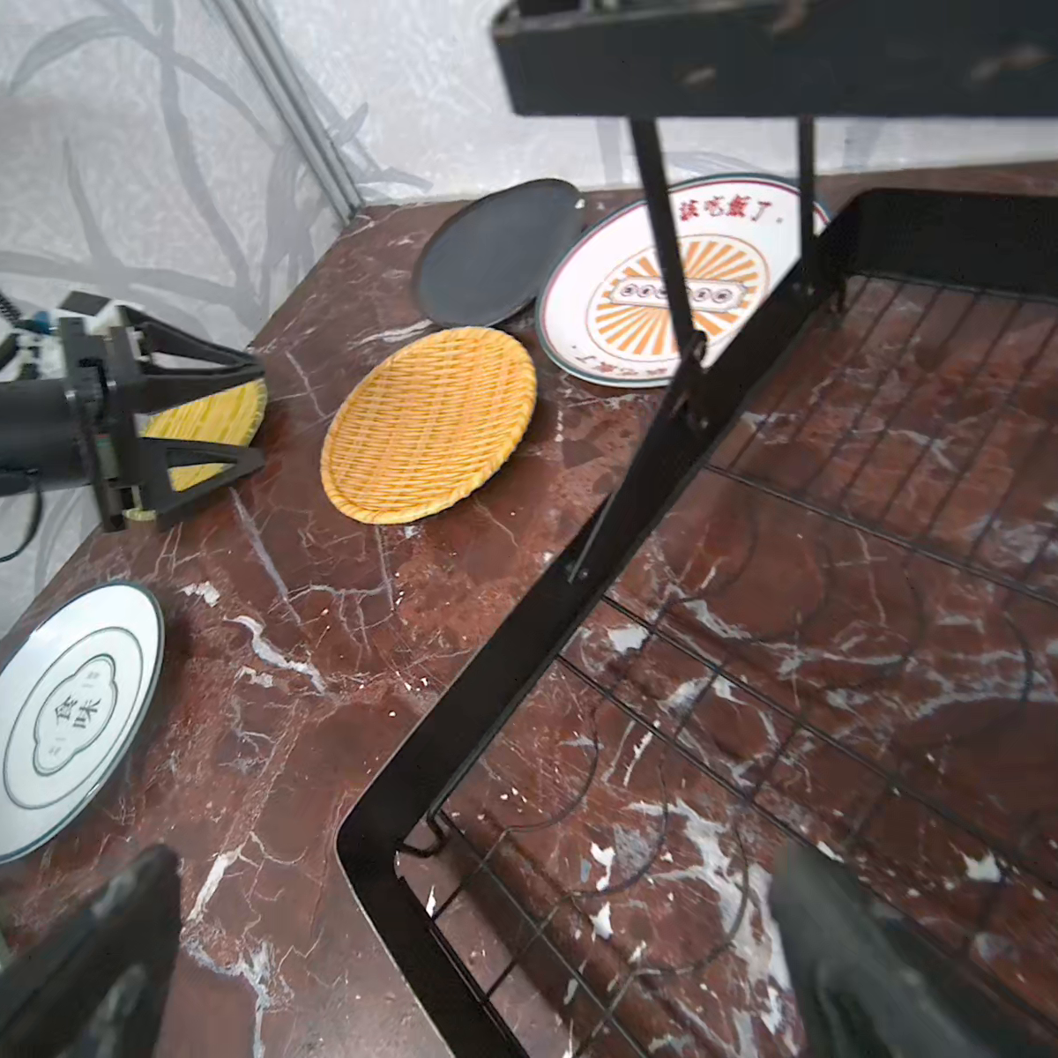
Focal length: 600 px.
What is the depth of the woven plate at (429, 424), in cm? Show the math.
True size: about 17.8 cm
Edges: (330, 499), (526, 352)
Size in the image = sqrt((526 - 330)^2 + (499 - 352)^2) = 245 px
Distance = focal length * true size / size in the image = 600 * 17.8 / 245 = 43.6 cm
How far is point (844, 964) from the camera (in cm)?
7.6
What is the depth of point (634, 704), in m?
0.30
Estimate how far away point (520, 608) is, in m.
0.27
